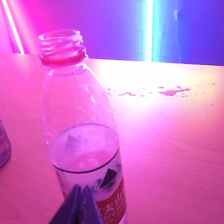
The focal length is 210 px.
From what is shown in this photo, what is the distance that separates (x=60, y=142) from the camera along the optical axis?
6.59 inches

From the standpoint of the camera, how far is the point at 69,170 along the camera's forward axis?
172 mm

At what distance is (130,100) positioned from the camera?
1.653 feet

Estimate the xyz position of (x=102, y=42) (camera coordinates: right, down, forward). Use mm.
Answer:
(-96, -664, 2018)

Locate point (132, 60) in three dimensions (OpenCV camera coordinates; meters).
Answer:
(0.189, -0.481, 1.990)

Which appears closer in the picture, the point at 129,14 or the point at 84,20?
the point at 129,14

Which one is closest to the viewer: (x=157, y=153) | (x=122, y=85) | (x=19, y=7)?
(x=157, y=153)

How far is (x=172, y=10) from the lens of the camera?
1639 mm

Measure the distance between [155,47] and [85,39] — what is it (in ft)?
2.296

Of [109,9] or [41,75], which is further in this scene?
[109,9]

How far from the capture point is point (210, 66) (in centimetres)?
62.2

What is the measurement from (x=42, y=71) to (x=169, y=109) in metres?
0.467

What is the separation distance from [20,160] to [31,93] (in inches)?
10.59

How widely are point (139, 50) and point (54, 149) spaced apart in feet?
6.091

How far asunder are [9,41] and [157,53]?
1.685 meters

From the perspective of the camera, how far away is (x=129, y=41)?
190.6cm

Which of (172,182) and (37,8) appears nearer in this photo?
(172,182)

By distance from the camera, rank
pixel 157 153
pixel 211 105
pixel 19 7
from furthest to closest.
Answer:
pixel 19 7 → pixel 211 105 → pixel 157 153

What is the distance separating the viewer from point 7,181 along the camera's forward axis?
0.330 metres

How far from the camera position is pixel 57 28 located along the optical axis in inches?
84.61

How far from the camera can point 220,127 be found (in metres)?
0.394

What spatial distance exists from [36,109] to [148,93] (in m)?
0.275

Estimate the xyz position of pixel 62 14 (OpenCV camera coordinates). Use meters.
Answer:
(-0.479, -0.942, 2.034)
